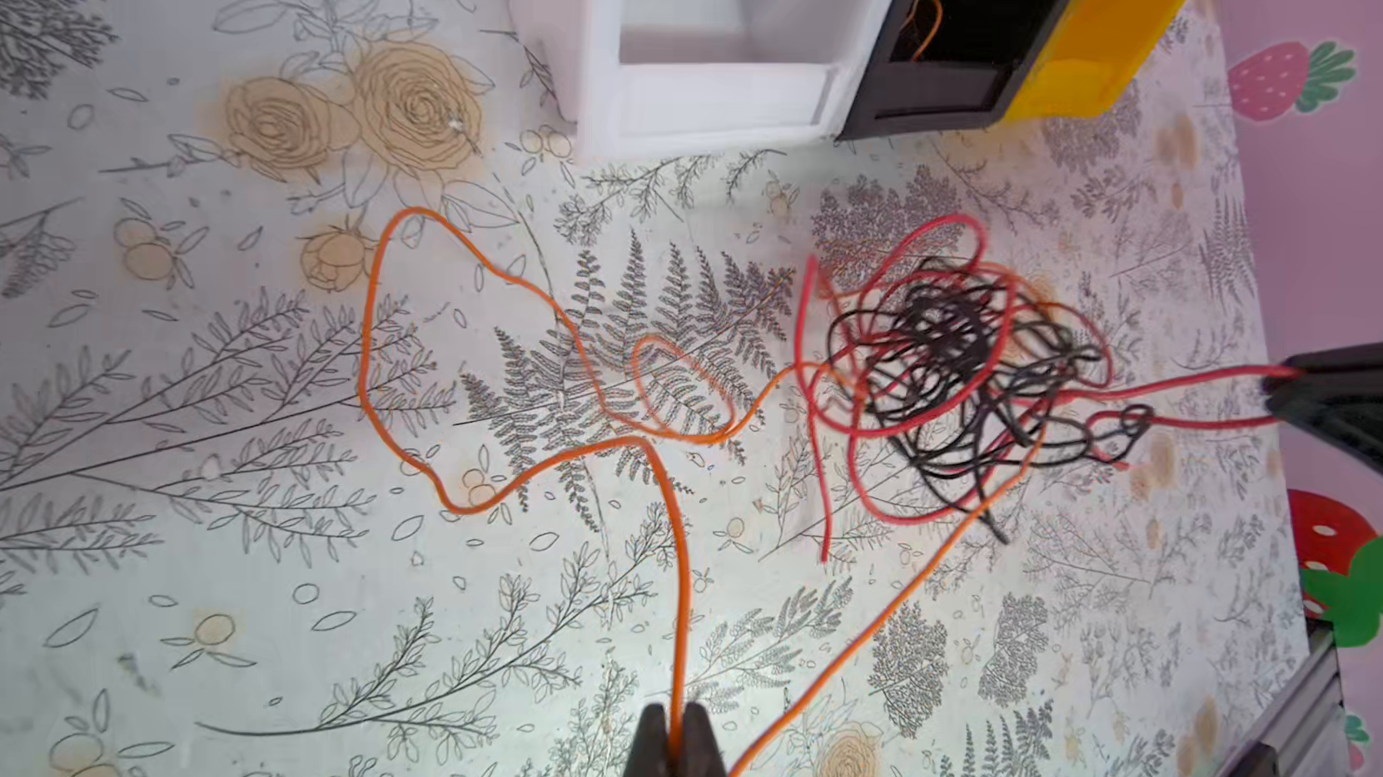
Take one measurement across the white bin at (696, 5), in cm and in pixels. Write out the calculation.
Physical size ~ 13.5 cm
Edges: (515, 23), (881, 23)
Size in the image = 881 - 515 = 366 px
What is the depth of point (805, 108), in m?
0.225
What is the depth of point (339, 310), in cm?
17.6
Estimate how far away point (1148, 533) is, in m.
0.414
